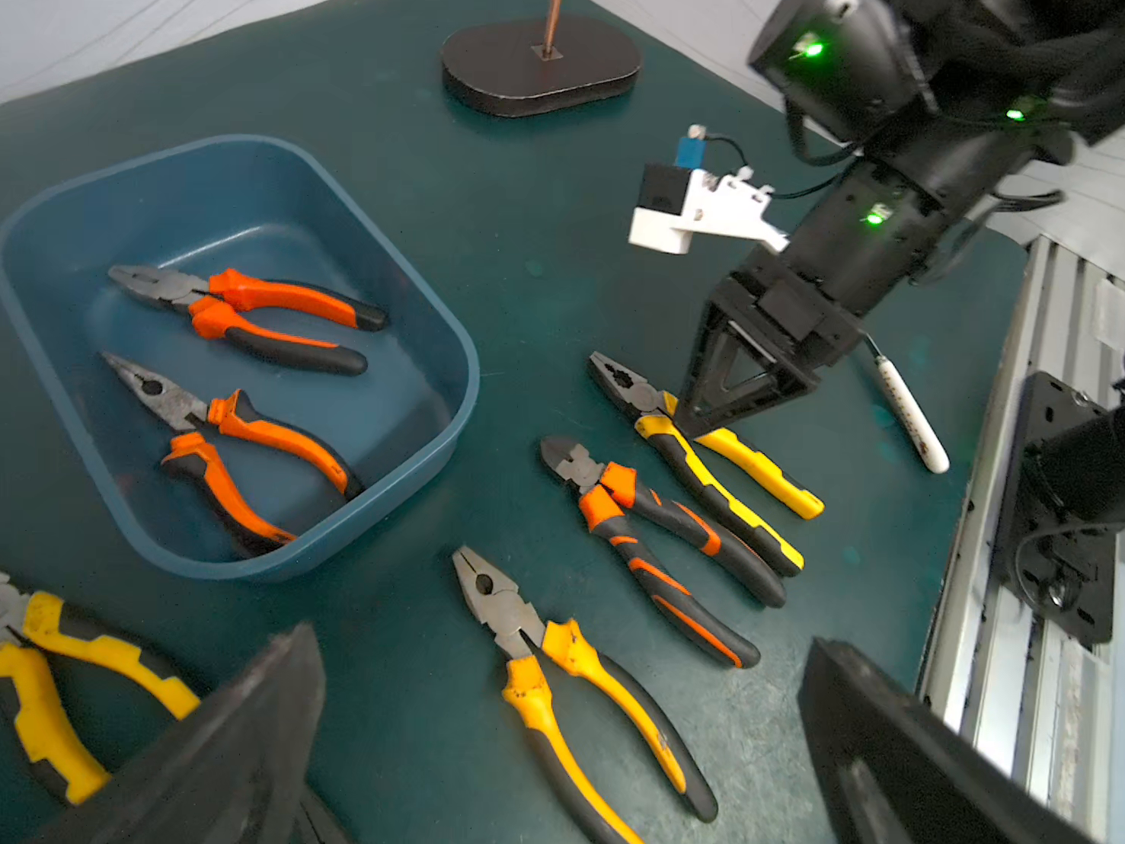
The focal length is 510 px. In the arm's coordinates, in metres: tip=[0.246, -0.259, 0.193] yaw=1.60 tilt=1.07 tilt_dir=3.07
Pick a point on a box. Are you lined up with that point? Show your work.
Box: at (355, 413)
Spot straight below the gripper: (496, 716)
Offset right in the picture ≈ -0.096 m
Offset up in the picture ≈ 0.144 m
Picture right, in the arm's axes = (cos(yaw), sin(yaw)) = (cos(1.60), sin(1.60)) = (-0.029, 1.000)
Picture up, in the arm's axes = (-sin(yaw), cos(yaw)) = (-1.000, -0.029)
Move = offset right × picture right + offset up × picture up = -0.096 × (-0.029, 1.000) + 0.144 × (-1.000, -0.029) = (-0.141, -0.100) m
New position = tip + move = (0.246, -0.259) + (-0.141, -0.100) = (0.105, -0.359) m
Distance to move = √((-0.141)² + (-0.100)²) = 0.173 m
Lined up (within 0.02 m)? 0.173 ≥ 0.02, so no
